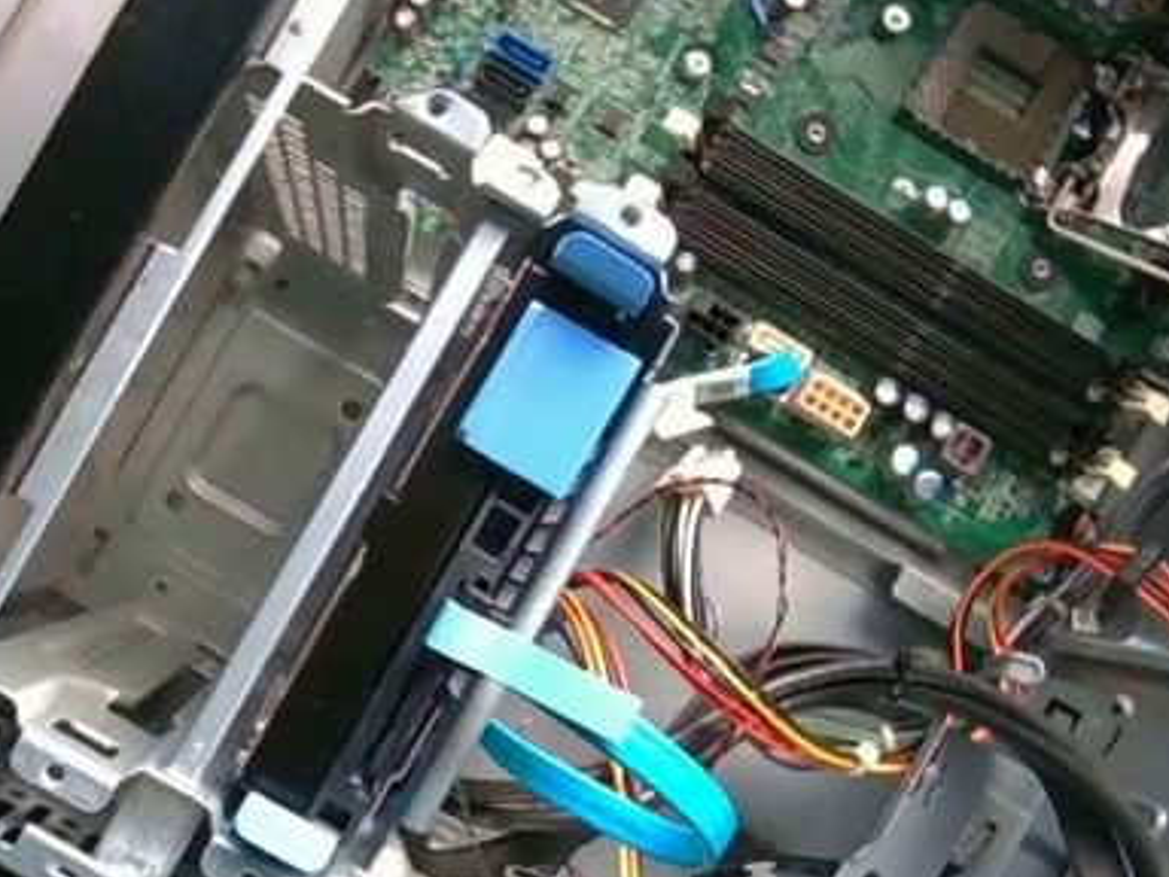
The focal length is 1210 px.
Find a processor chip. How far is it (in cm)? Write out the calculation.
Position in the image: (1003, 89)
Edge pixels: (936, 52), (1064, 129)
Size in pixels = sqrt((1064 - 936)^2 + (129 - 52)^2) = 149 px
Real size ≈ 4.2 cm
Distance = focal length * real size / size in pixels = 1210 * 4.2 / 149 = 34.1 cm
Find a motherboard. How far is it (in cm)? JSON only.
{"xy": [847, 13], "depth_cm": 33.8}
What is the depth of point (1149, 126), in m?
0.34
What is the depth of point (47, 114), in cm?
35.0
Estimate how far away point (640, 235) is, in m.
0.19
